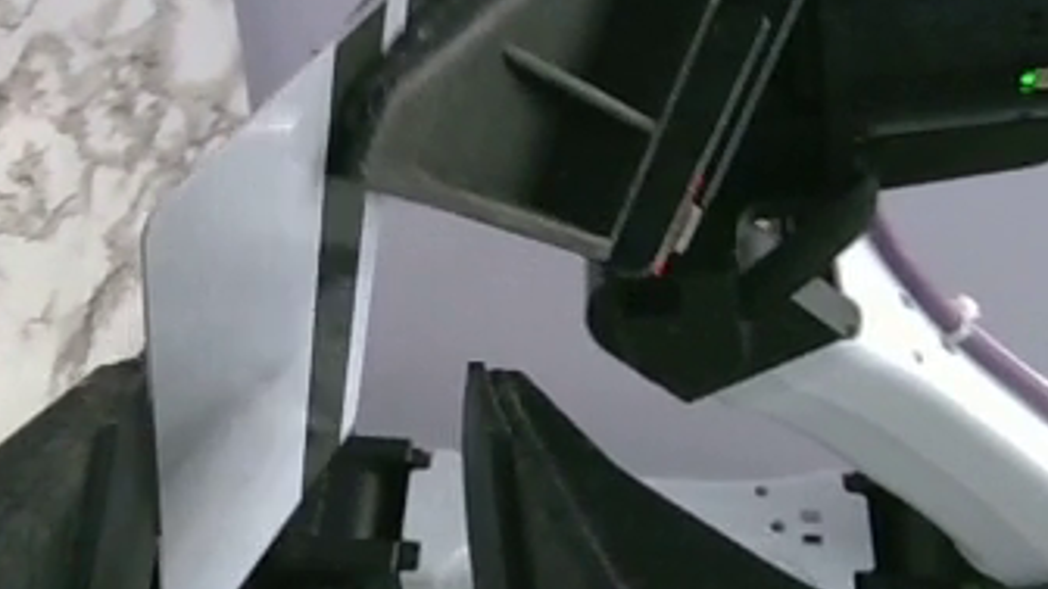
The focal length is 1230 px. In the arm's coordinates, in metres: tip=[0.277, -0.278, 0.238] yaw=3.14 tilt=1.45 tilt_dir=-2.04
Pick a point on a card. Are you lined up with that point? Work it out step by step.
Card: at (238, 322)
Where the gripper would land, going straight down: (246, 396)
Gap right in the picture ~ -0.008 m
Gap up in the picture ~ 0.008 m
Picture right, in the arm's axes = (cos(yaw), sin(yaw)) = (cos(3.14), sin(3.14)) = (-1.000, 0.002)
Picture up, in the arm's axes = (-sin(yaw), cos(yaw)) = (-0.002, -1.000)
Move = gap right * picture right + gap up * picture up = -0.008 * (-1.000, 0.002) + 0.008 * (-0.002, -1.000) = (0.008, -0.008) m
Goal = tip + move = (0.277, -0.278) + (0.008, -0.008) = (0.285, -0.286) m
Length of the move = sqrt(0.008**2 + (-0.008)**2) = 0.011 m
Lined up (within 0.02 m)? 0.011 < 0.02, so yes
